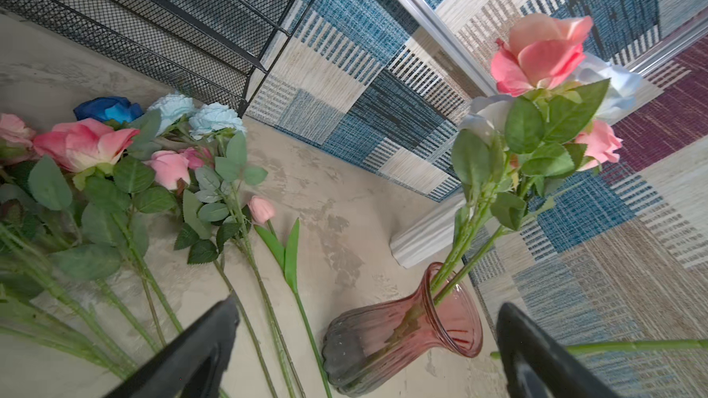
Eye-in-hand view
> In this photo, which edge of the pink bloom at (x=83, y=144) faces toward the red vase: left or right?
right
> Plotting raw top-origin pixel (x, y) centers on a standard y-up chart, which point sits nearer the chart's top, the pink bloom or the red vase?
the red vase
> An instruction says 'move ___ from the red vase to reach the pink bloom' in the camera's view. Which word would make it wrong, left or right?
right
